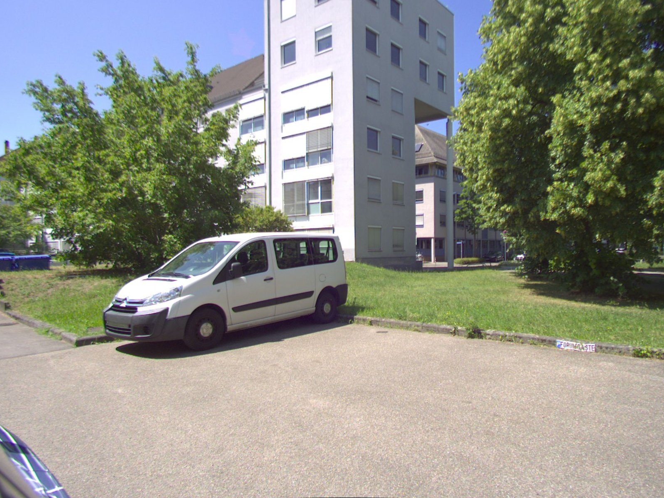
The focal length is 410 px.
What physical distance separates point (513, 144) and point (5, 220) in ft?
192

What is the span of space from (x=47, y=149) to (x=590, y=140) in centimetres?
1782

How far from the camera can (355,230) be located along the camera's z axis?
976 inches

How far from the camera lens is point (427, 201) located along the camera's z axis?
51346 mm

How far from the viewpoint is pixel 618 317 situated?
682 centimetres

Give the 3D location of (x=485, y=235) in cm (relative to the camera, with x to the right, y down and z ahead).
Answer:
(2338, -197, 6206)

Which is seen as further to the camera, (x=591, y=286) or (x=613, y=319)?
(x=591, y=286)

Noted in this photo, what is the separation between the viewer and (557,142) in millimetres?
10420

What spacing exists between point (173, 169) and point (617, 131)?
12403mm

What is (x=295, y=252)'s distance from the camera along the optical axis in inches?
329

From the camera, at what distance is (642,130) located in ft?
31.5

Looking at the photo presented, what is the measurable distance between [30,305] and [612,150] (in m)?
14.2

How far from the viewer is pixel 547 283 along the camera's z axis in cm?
1474

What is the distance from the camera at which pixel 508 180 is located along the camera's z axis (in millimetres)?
11984

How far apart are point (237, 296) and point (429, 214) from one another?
153ft

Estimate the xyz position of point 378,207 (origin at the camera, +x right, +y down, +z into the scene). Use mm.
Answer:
(3031, -2564, 26458)

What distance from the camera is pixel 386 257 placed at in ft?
88.6

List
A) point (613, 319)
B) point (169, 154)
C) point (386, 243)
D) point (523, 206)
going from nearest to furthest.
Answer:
point (613, 319)
point (523, 206)
point (169, 154)
point (386, 243)

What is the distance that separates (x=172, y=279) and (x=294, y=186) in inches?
859

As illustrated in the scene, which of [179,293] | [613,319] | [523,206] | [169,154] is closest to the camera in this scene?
[179,293]

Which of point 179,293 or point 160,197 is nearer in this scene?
point 179,293

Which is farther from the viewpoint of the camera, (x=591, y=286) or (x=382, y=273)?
(x=382, y=273)

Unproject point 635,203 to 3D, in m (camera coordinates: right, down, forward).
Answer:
(7.42, -1.09, 9.80)
